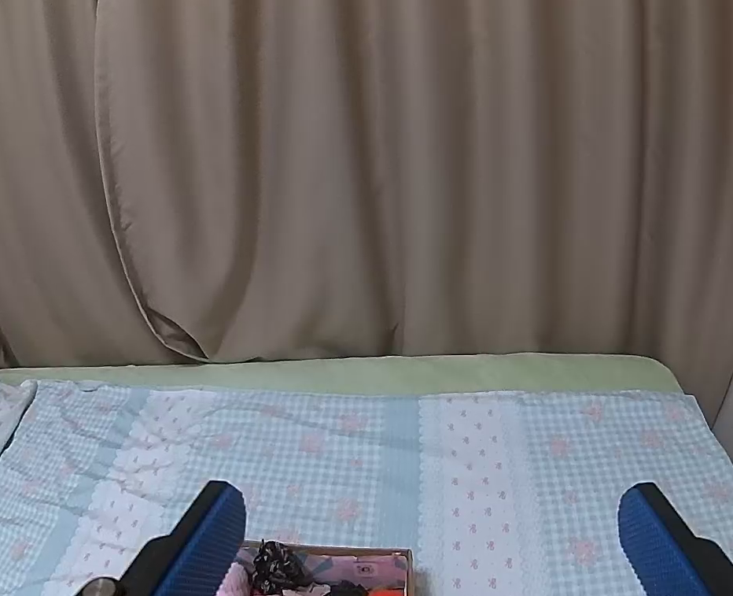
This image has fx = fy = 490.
Could you tell me how far apart point (391,279) and point (420,568) really are (inches)?
=> 23.6 inches.
Could you check which is nearer to the camera, point (449,342) or point (240,167)?
=> Point (240,167).
How far from the camera would you say point (421,427) is (inches)?
=> 31.7 inches.
is point (420,568) further away than 17 inches from cam
True or false?
=> True.
i need the depth for point (728,397)
(Unit: inches)
=> 35.0 inches.
Camera-wise, point (391,279) or point (620,105), which is closer?
=> Point (620,105).
